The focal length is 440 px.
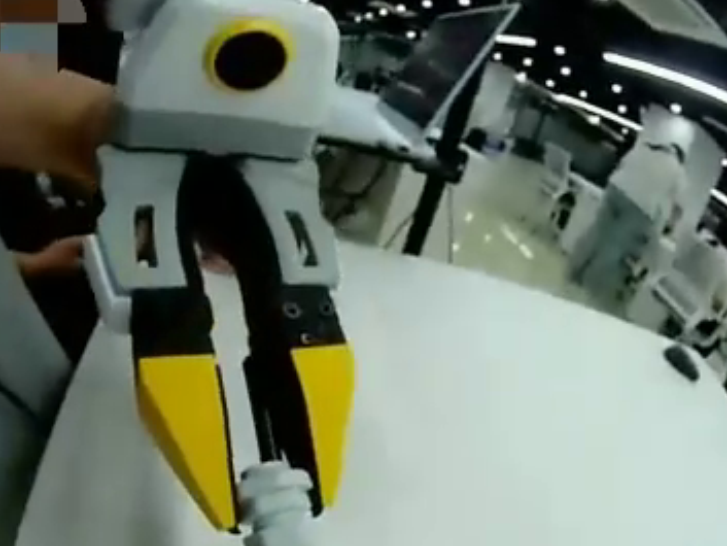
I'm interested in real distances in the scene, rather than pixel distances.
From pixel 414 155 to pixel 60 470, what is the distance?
0.502 metres

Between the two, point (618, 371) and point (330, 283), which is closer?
point (330, 283)

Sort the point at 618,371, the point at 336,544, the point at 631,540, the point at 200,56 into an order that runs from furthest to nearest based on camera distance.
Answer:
the point at 618,371 → the point at 631,540 → the point at 336,544 → the point at 200,56

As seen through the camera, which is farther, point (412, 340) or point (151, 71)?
point (412, 340)

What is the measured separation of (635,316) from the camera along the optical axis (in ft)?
10.858

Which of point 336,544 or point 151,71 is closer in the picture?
point 151,71

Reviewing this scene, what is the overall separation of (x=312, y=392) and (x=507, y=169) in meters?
5.485

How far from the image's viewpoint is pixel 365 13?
473.7 cm

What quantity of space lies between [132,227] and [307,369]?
0.232ft

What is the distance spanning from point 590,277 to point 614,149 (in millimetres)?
2505

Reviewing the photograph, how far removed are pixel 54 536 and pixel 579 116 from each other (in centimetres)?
625.0

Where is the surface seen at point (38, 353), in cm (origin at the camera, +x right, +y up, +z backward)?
(-21.8, -4.4, -23.2)

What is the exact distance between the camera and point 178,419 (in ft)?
0.325

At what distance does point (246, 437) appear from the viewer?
0.867 ft

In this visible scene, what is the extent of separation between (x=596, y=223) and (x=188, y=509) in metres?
3.997

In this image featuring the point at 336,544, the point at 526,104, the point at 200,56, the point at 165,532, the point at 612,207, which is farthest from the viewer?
the point at 526,104

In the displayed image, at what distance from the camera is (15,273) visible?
0.228m

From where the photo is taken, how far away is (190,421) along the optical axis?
0.100 m

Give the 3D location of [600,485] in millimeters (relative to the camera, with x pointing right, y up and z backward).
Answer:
(240, -181, -341)

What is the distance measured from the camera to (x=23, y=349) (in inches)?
8.56

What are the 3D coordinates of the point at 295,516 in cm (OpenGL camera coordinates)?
(-1.6, -6.1, -9.7)

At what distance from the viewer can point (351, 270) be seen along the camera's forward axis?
0.524m

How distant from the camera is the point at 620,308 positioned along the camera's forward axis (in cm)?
355.4
